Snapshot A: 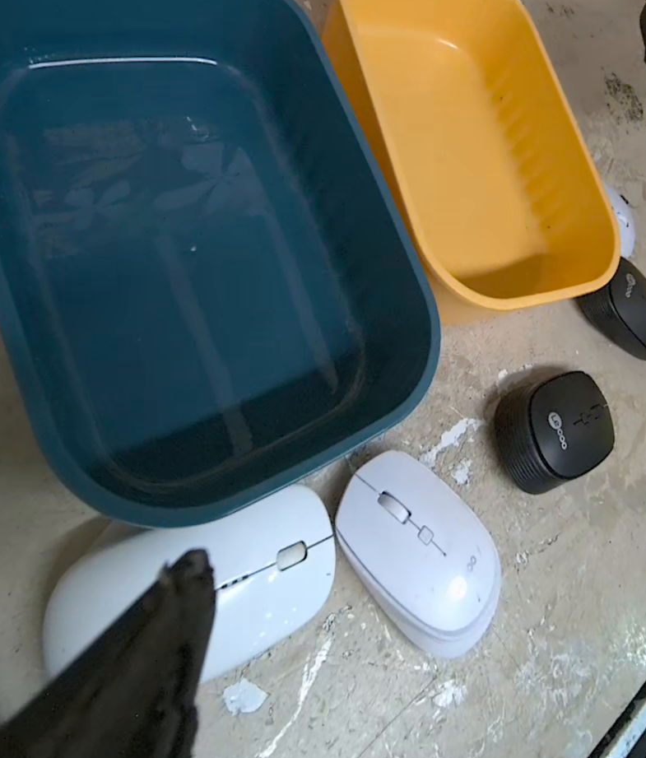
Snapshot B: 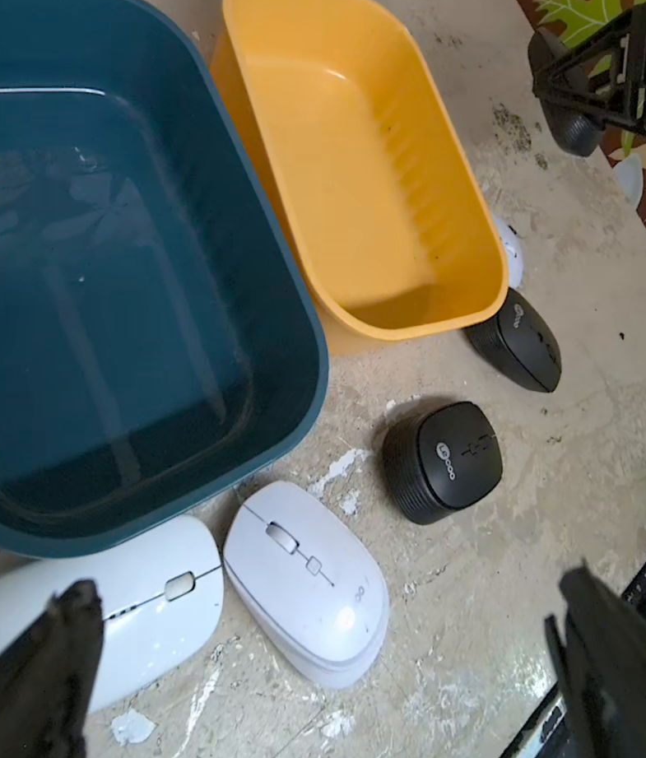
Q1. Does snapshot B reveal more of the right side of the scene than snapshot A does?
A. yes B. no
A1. A. yes

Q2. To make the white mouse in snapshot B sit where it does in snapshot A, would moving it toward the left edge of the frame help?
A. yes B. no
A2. B. no

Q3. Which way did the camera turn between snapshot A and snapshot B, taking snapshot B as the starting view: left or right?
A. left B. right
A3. A. left

